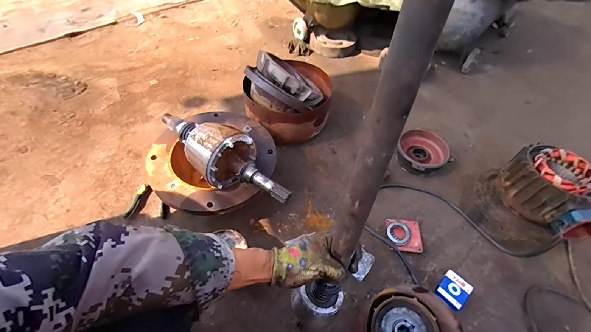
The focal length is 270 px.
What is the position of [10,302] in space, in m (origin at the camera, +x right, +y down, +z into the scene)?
(-0.236, 0.113, 0.227)

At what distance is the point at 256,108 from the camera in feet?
3.054

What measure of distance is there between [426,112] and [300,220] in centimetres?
72.3

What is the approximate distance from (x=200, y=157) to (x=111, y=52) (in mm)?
1069

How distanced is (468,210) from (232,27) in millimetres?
1453

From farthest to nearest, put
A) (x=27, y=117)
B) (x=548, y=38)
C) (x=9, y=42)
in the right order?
1. (x=548, y=38)
2. (x=9, y=42)
3. (x=27, y=117)

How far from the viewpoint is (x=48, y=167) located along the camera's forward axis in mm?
928

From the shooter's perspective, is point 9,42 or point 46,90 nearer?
point 46,90

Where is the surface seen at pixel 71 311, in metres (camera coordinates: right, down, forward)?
(-0.216, 0.140, 0.264)

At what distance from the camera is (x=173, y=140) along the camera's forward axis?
2.784 feet

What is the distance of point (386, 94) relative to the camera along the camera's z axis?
262 millimetres

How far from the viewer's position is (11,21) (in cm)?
148.3

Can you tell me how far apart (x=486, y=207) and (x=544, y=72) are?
115.1 cm

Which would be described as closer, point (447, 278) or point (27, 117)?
point (447, 278)

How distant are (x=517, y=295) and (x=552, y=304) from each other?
0.255 ft

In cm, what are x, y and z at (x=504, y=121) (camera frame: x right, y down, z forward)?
(93.7, -19.8, 122.8)

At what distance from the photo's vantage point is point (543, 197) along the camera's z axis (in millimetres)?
688

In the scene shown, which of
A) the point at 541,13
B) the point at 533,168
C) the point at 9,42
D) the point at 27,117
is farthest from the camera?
the point at 541,13

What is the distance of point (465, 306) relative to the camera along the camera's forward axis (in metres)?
0.699

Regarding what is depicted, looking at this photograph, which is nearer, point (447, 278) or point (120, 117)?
point (447, 278)

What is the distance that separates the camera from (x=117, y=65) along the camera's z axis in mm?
1323

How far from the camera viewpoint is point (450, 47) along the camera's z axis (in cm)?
125.5

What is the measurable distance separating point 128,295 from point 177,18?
1.646 metres
